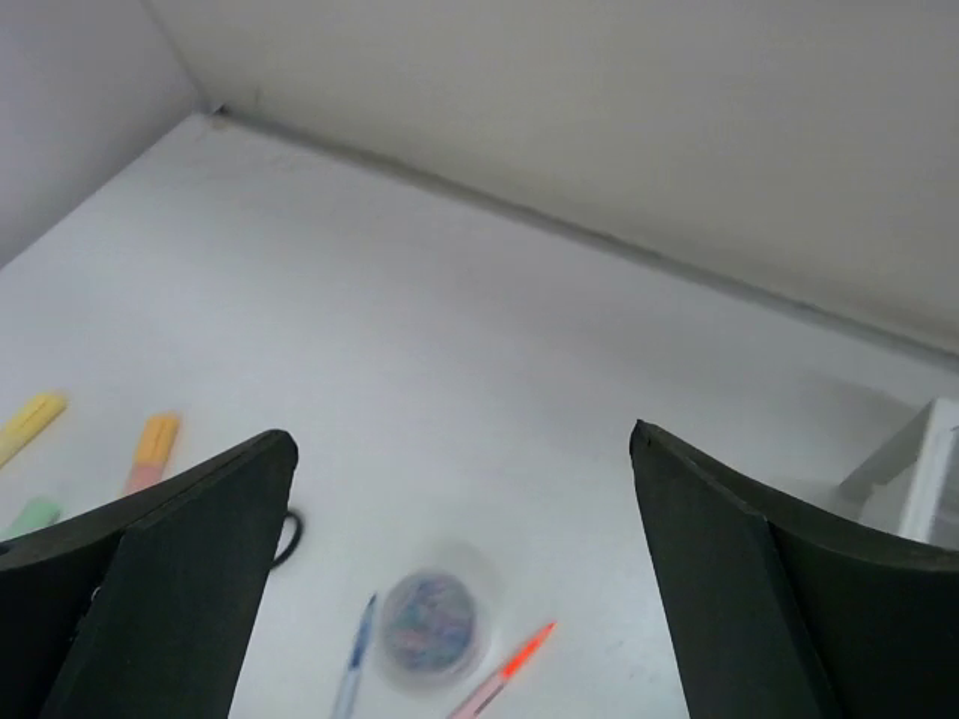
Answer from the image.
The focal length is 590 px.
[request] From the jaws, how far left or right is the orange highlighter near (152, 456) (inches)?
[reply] From here, 10.0 inches to the left.
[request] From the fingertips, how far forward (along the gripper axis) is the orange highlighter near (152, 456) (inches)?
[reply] Estimated 6.4 inches.
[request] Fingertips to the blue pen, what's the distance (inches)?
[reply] Around 11.7 inches to the blue pen.
